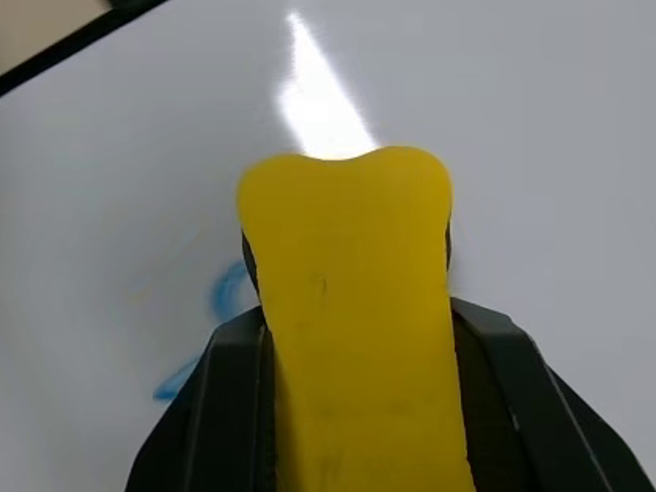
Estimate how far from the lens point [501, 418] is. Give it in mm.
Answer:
71 mm
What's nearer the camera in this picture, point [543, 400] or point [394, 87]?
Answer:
point [543, 400]
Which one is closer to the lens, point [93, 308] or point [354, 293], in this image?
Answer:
point [354, 293]
